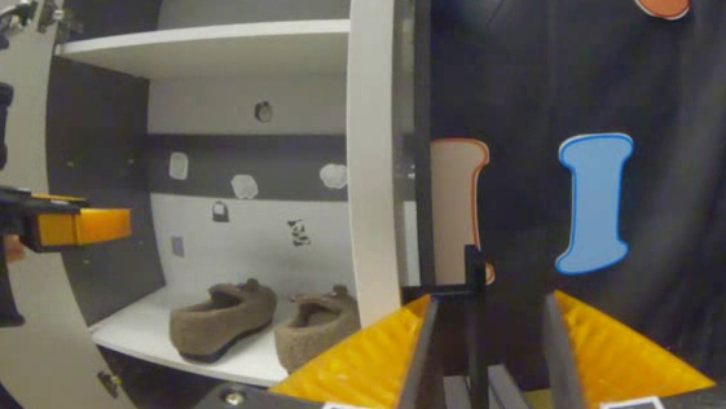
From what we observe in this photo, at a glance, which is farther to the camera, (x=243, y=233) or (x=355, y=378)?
(x=243, y=233)

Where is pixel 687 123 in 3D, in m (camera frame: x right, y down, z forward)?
(0.602, -0.152, 0.591)

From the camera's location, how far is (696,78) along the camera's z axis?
56.7 centimetres

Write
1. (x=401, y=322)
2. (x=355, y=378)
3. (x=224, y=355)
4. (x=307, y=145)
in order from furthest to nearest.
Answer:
(x=307, y=145)
(x=224, y=355)
(x=401, y=322)
(x=355, y=378)

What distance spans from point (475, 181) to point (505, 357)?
0.416 meters

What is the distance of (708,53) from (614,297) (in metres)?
0.599

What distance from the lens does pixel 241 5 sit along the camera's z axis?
0.631m

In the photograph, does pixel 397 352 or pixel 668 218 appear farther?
pixel 668 218

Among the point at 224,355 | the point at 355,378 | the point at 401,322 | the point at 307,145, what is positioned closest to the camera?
the point at 355,378

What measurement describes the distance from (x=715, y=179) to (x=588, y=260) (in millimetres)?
320

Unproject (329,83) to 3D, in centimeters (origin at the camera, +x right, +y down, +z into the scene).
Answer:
(-6.1, -21.8, 65.3)

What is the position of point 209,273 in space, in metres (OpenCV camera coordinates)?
(-0.294, 0.154, 0.742)

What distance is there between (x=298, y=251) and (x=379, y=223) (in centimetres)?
58.6

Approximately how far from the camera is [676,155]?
612 mm

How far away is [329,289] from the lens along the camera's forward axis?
0.717 metres

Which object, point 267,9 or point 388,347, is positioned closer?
point 388,347

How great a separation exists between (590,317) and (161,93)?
0.777 metres

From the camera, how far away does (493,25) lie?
60.8 cm

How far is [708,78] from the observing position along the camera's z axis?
1.825 feet

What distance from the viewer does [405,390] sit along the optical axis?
100mm

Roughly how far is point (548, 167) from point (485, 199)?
4.93 inches

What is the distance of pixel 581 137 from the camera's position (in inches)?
24.84

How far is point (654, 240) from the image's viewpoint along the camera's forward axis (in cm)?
65.8
